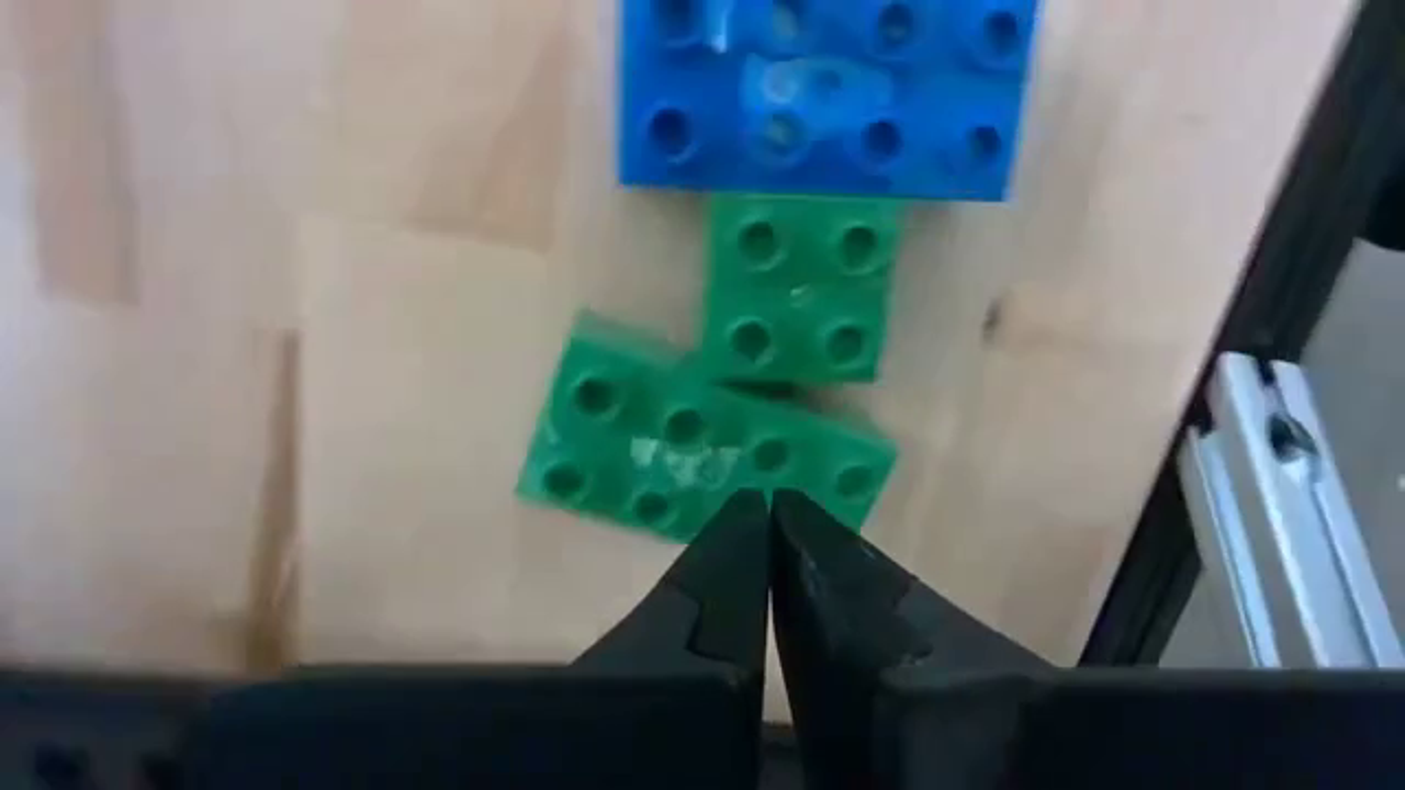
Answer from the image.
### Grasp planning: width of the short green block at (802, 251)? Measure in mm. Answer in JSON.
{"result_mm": 32}

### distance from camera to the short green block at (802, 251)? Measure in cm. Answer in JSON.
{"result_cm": 12.4}

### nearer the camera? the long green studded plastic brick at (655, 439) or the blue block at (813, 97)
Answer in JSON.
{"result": "blue block"}

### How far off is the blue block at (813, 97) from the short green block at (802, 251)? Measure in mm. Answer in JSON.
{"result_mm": 25}

